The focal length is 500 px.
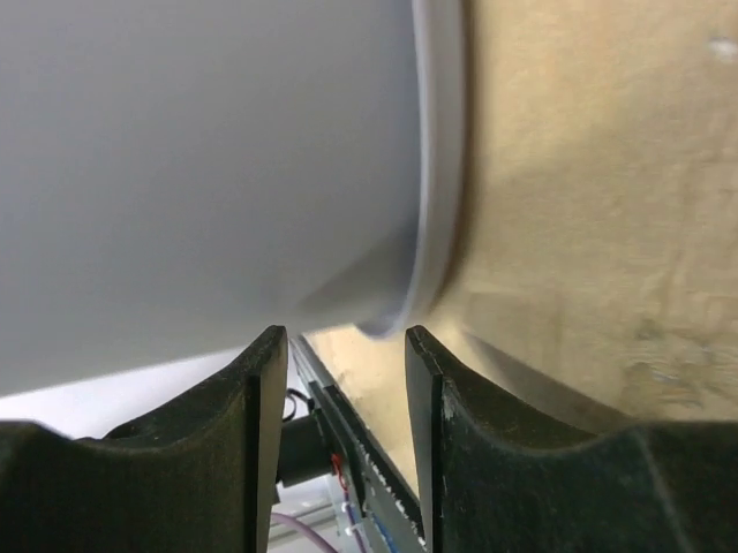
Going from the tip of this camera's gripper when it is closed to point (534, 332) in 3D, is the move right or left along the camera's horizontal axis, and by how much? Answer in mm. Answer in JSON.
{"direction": "right", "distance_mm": 44}

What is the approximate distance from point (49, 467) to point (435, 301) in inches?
5.34

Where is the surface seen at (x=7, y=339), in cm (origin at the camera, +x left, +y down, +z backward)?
(8.8, 1.5, -11.6)

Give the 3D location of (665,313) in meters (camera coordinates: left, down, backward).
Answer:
(-0.045, 0.006, -0.076)

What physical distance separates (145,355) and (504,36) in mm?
120

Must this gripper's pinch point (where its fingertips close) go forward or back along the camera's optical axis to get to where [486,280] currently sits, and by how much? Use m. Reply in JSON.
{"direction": "back", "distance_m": 0.021}

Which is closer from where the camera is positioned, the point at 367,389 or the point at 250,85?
the point at 250,85

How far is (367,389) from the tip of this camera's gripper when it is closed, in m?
0.179

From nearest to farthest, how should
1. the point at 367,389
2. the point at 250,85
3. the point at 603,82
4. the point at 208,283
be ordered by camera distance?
the point at 603,82 → the point at 250,85 → the point at 208,283 → the point at 367,389

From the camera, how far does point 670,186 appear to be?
0.227ft

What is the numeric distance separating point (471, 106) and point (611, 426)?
0.074 m

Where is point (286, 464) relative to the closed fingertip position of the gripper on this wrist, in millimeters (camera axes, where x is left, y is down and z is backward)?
(73, 164, -325)

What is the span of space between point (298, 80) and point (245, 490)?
0.268 ft

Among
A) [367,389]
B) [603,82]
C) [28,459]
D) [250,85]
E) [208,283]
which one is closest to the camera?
[28,459]

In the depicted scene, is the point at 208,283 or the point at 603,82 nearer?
the point at 603,82

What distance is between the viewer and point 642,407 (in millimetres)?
85

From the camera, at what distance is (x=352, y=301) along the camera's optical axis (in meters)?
0.153

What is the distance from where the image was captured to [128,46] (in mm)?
93

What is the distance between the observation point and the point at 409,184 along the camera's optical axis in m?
0.128

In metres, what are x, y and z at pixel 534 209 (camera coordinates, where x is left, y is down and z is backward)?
(-0.033, -0.014, -0.101)

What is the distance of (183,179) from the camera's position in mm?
108

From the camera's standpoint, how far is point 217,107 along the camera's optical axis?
10.3cm

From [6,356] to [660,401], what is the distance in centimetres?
14.3

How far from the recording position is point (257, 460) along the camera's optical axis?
0.318ft

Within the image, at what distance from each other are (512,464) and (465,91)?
0.088 m

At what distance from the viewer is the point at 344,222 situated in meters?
0.130
